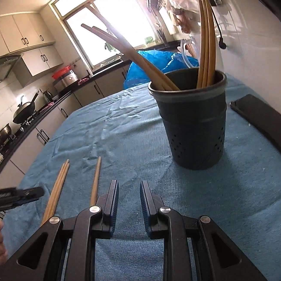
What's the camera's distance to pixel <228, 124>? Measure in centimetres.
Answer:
18.3 centimetres
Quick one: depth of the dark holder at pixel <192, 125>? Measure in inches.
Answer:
4.4 inches
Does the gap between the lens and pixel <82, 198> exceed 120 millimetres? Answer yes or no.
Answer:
yes
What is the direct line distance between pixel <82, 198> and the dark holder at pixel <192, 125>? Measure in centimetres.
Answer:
18.0 centimetres
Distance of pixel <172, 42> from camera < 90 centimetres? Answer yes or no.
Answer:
no
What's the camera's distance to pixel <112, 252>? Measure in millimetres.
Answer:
101 millimetres
